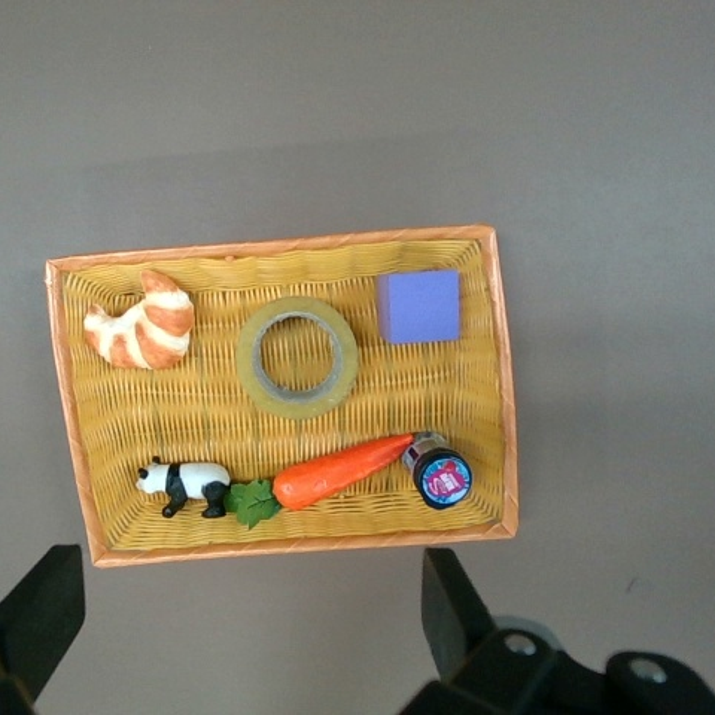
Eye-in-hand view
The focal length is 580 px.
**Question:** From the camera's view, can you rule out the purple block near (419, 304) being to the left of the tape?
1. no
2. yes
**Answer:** 2

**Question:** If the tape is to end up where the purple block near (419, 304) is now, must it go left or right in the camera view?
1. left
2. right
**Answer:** 2

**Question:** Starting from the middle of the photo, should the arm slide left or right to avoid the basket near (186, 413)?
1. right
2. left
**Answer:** 1

